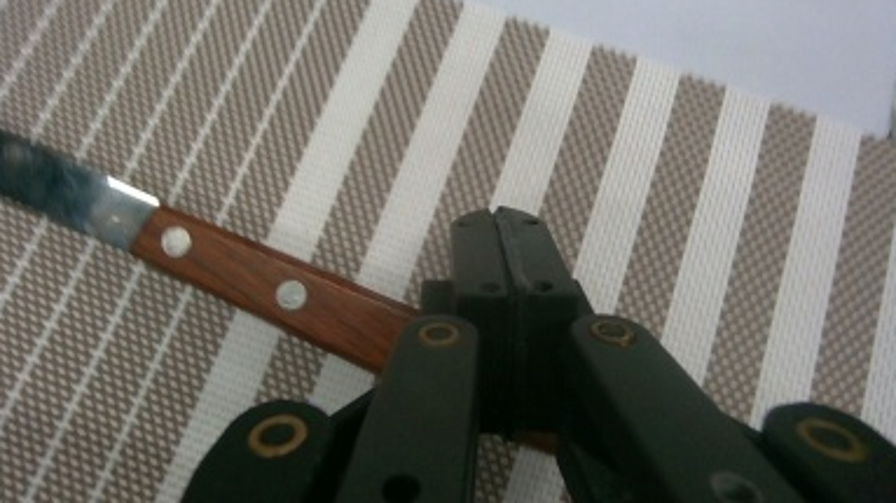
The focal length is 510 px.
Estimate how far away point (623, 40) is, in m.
0.13
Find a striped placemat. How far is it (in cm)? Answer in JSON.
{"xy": [331, 106], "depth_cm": 12.2}
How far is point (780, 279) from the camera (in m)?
0.12
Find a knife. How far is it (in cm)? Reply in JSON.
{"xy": [328, 309], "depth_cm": 10.2}
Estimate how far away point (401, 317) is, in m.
0.09
